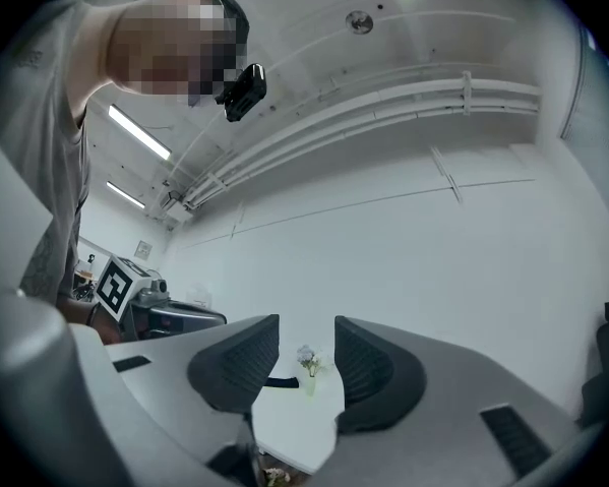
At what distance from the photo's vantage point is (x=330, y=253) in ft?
3.65

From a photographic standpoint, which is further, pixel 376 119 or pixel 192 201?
pixel 192 201

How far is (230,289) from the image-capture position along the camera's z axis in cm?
148.1

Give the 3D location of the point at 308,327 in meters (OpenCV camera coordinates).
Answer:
(0.027, 0.566, 0.952)

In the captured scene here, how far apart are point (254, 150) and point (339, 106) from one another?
90.3cm

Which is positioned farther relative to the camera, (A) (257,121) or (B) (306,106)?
(A) (257,121)

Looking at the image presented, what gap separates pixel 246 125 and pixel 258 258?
1.90 metres

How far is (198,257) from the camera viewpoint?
2146 mm

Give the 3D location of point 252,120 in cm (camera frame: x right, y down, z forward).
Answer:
(-72.5, -171.8, 175.2)

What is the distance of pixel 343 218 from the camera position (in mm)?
1187

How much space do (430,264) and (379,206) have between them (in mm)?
545

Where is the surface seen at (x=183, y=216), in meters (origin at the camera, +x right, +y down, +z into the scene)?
(-2.567, -0.587, 2.753)

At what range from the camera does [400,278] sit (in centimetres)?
81.8

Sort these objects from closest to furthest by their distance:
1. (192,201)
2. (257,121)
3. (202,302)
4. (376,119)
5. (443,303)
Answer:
(443,303) → (376,119) → (202,302) → (257,121) → (192,201)

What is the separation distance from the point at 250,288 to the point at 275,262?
1.120 ft

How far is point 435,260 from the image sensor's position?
74.3 centimetres

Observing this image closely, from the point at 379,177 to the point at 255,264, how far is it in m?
1.39

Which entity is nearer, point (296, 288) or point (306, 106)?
point (296, 288)

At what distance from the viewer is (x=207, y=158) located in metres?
2.21

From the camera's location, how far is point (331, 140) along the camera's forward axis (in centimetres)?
121.4

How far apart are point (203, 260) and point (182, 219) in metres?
1.66

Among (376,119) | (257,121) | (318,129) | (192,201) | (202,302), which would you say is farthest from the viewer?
(192,201)

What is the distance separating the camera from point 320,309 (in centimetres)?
97.1
